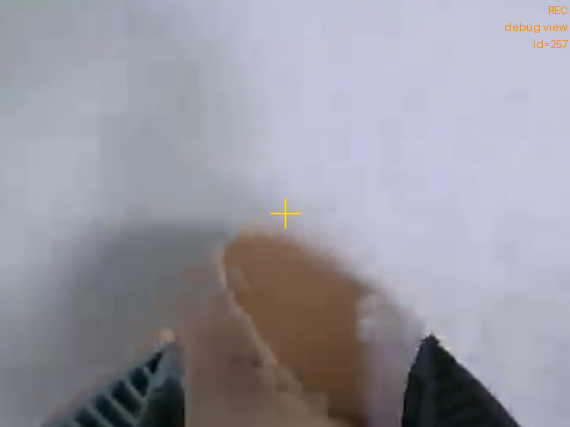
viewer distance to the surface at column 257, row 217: 18.5cm.
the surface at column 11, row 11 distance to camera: 17.4cm.
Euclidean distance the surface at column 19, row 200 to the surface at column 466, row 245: 11.6cm.
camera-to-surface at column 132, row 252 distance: 18.4cm.
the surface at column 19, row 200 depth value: 18.0cm.
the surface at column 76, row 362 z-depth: 18.8cm.
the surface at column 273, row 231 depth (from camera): 18.6cm.
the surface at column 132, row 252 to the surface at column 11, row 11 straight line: 6.6cm.
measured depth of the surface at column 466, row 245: 19.0cm.
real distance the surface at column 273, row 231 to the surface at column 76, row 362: 6.4cm.
